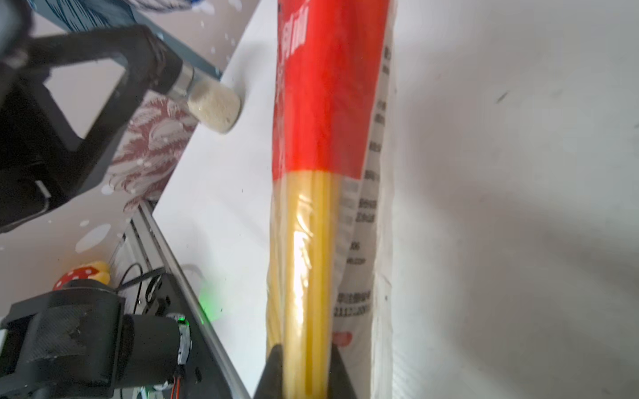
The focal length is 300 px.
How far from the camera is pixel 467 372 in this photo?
17.6cm

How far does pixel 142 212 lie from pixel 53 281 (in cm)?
18.8

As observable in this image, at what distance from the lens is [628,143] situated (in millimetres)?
162

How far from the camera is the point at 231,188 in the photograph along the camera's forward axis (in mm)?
374

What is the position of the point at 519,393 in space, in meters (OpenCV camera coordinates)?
(0.100, 0.091, 0.160)

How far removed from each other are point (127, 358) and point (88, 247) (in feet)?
1.18

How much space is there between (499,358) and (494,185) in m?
0.09

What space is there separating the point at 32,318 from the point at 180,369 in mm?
136

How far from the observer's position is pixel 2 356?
0.728 ft

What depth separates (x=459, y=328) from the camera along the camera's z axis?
18.4cm

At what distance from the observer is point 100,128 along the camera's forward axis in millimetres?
121

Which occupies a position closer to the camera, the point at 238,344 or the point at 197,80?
the point at 238,344

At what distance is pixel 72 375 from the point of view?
22.1cm

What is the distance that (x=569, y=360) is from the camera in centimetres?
15.3

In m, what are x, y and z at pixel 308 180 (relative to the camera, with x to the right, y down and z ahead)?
(-0.003, -0.004, 0.069)

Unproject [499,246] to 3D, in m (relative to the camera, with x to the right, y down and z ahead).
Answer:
(0.105, 0.025, 0.183)

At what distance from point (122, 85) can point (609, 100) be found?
246mm

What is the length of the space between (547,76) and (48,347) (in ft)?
1.29

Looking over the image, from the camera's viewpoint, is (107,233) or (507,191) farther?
(107,233)

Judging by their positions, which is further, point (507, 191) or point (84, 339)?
point (84, 339)

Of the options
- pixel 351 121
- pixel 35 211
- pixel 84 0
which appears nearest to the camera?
pixel 351 121

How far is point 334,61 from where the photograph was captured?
0.07 m

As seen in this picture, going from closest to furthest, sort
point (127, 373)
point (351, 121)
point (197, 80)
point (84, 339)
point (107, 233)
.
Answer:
1. point (351, 121)
2. point (84, 339)
3. point (127, 373)
4. point (197, 80)
5. point (107, 233)
